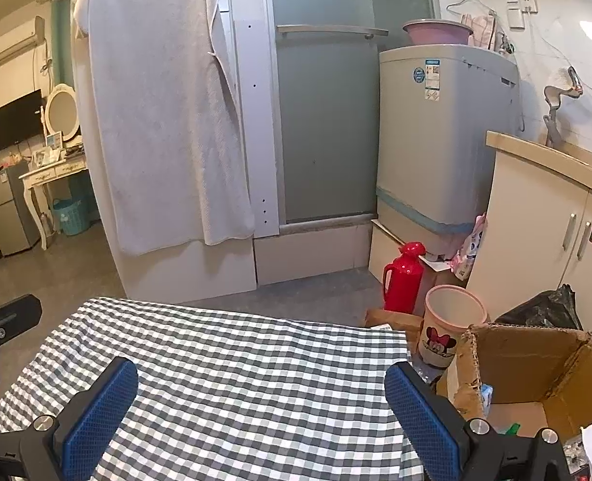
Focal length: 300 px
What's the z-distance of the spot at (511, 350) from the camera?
It's about 275 mm away.
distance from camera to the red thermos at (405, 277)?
Maybe 997 mm.
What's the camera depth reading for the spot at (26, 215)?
The depth is 1892 mm.
